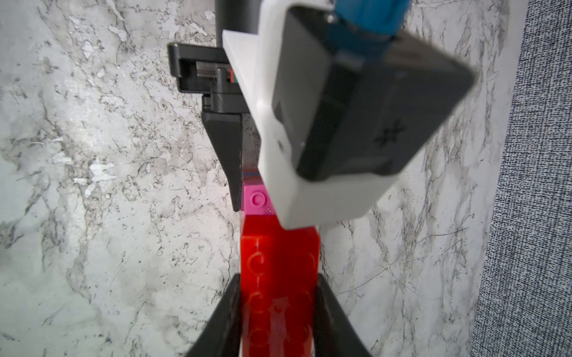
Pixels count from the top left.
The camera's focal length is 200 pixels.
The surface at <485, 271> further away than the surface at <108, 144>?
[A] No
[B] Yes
B
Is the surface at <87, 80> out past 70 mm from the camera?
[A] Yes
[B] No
A
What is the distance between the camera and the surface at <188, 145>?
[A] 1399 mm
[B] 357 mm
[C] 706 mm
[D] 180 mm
D
